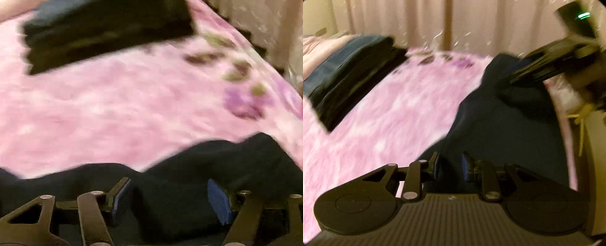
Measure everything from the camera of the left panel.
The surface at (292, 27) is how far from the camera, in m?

0.856 meters

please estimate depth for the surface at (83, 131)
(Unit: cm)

28.8 centimeters

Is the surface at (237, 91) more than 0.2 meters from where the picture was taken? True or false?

true

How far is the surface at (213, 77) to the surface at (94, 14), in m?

0.237 meters

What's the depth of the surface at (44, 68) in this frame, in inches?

16.7 inches

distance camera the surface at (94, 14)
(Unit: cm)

37.1 centimeters

